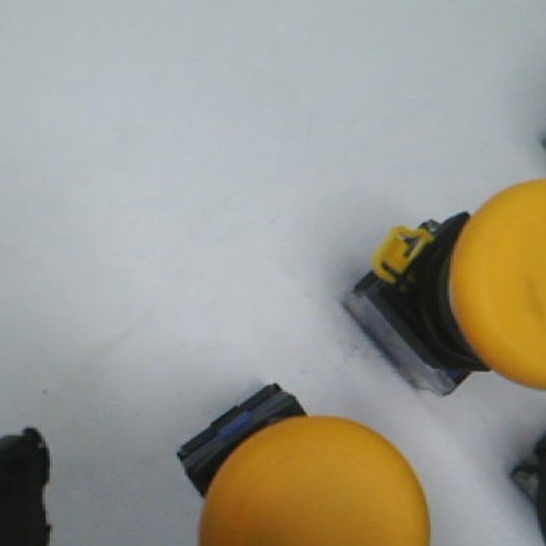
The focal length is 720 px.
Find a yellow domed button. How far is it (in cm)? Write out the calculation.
Location: (315, 530)
Edge pixels: (201, 536), (428, 536)
Size in pixels = 428 - 201 = 227 px
True size ≈ 3.7 cm
Distance = focal length · true size / size in pixels = 720 · 3.7 / 227 = 11.7 cm
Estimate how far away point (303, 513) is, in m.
0.114
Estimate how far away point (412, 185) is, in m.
0.201
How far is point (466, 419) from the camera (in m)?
0.200
